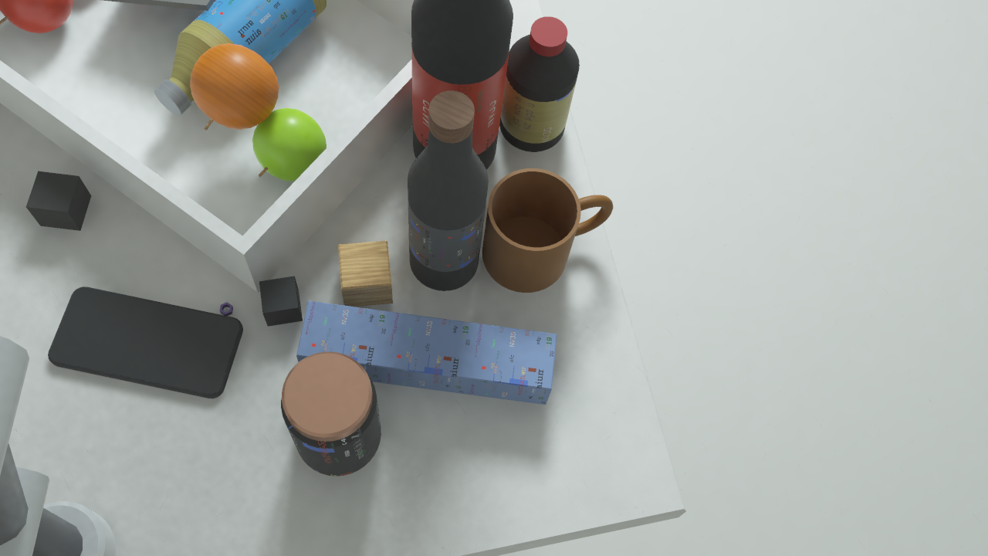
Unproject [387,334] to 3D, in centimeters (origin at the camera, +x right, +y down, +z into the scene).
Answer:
(-8.4, 4.5, 78.8)

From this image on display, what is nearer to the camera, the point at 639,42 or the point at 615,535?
the point at 615,535

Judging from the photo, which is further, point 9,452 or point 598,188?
point 598,188

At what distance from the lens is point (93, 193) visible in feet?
2.846

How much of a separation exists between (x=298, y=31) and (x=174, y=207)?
0.220 m

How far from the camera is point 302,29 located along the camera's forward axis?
0.921 meters

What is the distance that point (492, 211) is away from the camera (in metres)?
0.827

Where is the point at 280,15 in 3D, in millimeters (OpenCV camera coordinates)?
(-189, -233, 885)

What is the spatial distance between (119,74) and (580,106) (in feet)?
3.559

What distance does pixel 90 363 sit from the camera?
0.797m

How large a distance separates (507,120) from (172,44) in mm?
325

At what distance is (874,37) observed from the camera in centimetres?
198.0

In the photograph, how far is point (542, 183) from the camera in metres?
0.825

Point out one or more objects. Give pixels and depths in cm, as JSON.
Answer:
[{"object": "jar", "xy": [332, 413], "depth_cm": 68.6}, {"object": "phone", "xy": [147, 342], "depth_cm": 80.7}]

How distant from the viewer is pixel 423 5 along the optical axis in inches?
28.37

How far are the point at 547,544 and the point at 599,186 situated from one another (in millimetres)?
1084

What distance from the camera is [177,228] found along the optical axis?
0.845 meters
